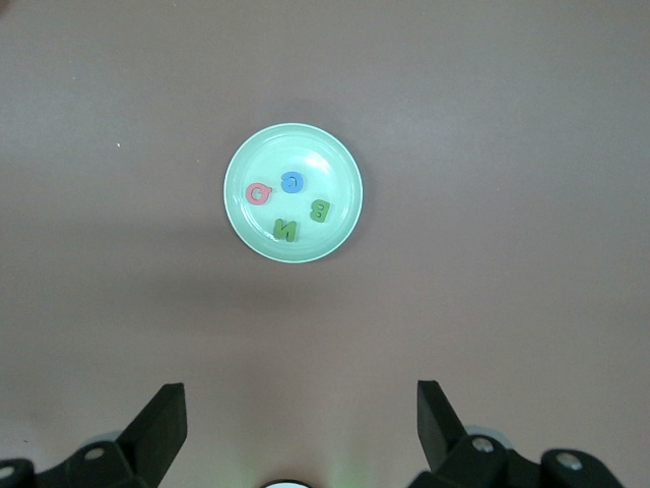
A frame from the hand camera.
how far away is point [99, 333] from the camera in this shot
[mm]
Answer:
631 millimetres.
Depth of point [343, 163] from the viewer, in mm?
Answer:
565 millimetres.
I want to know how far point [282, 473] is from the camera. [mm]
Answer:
670 millimetres.
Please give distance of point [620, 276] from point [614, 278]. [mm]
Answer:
8 millimetres.
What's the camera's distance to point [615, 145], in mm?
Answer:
560 millimetres.
